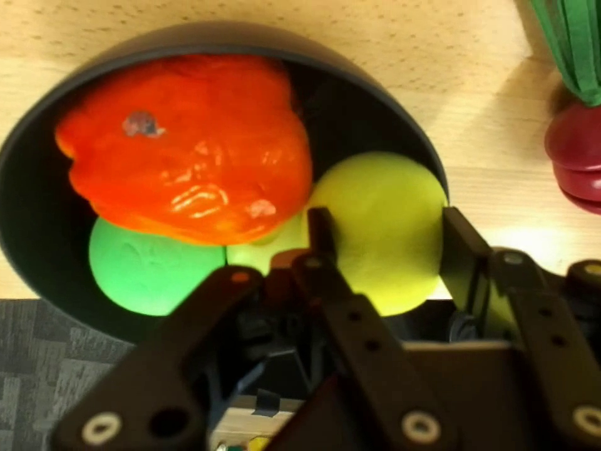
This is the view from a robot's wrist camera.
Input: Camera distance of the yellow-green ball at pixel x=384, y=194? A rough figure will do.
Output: roughly 15 cm
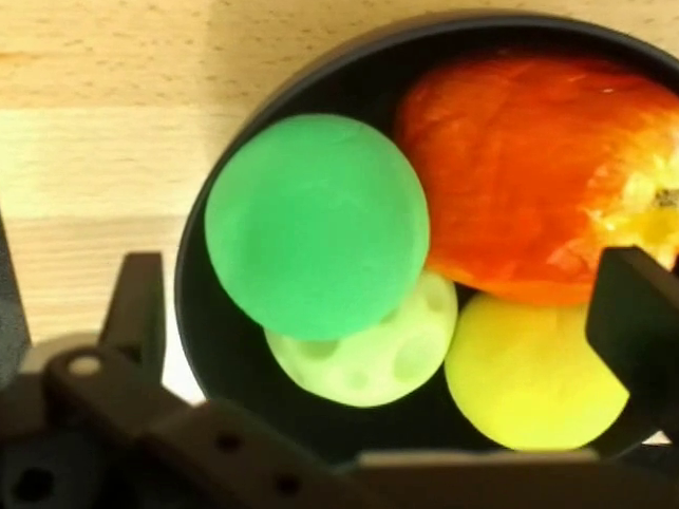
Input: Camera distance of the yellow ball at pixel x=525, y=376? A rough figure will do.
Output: roughly 24 cm
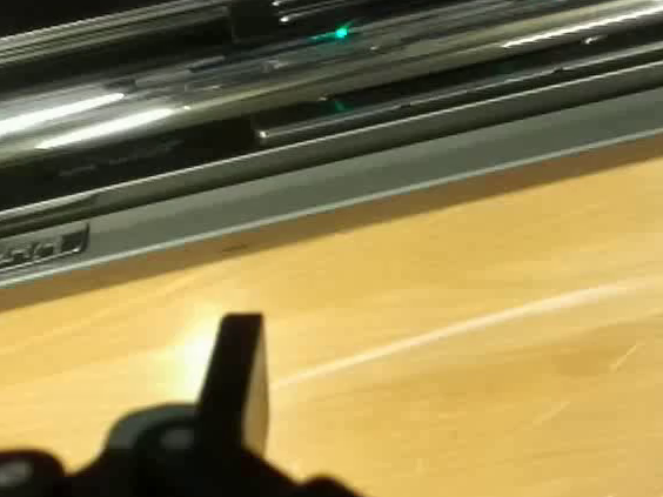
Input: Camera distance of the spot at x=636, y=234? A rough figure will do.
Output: roughly 34 cm
